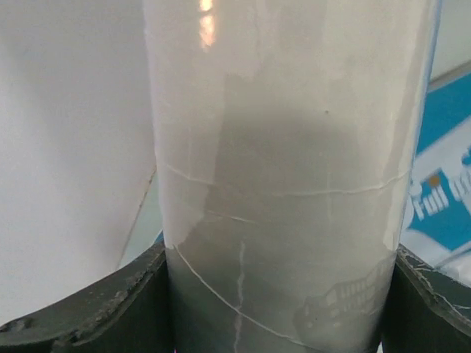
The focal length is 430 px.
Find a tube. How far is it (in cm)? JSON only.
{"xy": [291, 30], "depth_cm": 6.7}
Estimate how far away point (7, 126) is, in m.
0.56
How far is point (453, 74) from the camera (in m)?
0.42
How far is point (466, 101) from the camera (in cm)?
38.3
